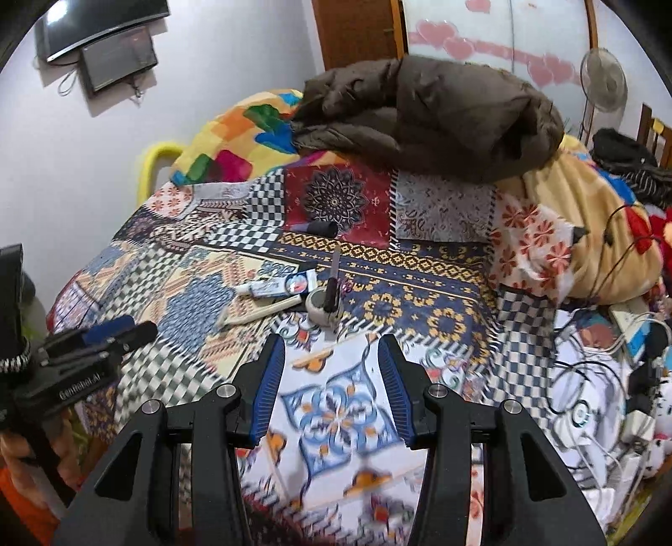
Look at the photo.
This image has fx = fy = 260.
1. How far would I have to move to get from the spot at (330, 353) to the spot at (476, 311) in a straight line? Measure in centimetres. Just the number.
15.8
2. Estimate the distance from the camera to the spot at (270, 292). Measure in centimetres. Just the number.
28.5
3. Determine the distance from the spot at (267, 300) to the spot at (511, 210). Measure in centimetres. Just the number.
33.2
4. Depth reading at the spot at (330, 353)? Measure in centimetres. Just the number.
24.0
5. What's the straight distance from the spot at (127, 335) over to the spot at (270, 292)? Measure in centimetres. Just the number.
17.5
